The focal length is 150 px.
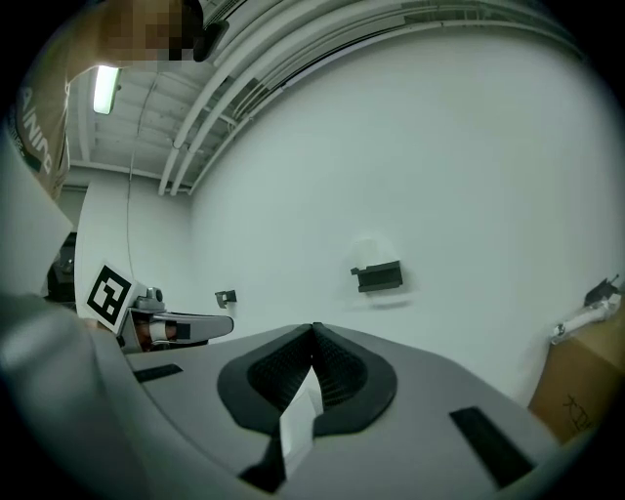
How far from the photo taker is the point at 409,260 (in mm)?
477

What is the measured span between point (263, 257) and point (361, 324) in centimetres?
64.1

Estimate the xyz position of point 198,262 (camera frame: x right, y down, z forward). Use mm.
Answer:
(-1330, 155, 1457)

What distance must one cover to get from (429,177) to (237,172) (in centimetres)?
129.1

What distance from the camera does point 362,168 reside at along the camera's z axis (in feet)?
1.864

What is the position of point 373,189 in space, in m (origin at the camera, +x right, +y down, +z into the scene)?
(0.242, -0.238, 0.548)

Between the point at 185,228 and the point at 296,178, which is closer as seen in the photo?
the point at 296,178

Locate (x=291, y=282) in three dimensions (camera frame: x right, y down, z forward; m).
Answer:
(-0.113, 0.174, 0.742)

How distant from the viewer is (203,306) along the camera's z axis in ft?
4.614

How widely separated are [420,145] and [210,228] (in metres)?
1.689

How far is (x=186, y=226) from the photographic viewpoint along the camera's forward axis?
1650mm

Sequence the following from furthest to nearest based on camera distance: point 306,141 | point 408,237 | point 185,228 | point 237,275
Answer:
1. point 185,228
2. point 237,275
3. point 306,141
4. point 408,237

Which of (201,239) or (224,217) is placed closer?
(224,217)

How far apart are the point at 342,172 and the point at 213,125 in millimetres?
1771

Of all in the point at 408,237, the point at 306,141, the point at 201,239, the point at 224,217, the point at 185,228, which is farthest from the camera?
the point at 185,228

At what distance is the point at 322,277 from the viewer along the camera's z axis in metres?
0.655

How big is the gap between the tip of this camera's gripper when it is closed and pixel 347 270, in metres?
0.514

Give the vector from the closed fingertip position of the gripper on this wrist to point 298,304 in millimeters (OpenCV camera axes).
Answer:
(-70, 228, 612)

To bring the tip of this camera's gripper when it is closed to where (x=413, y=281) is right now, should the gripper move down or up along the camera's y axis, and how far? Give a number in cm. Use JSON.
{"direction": "down", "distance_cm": 6.6}

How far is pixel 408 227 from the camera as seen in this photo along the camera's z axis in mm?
481

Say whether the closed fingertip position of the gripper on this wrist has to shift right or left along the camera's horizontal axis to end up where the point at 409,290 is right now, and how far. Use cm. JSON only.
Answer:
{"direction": "right", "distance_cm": 35.7}

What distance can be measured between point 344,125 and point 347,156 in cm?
20.1

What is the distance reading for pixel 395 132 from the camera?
1.602ft

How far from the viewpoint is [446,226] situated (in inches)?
16.13

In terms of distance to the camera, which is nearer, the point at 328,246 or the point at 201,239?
the point at 328,246

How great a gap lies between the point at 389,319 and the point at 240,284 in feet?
3.093

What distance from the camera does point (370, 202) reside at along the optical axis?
1.819ft
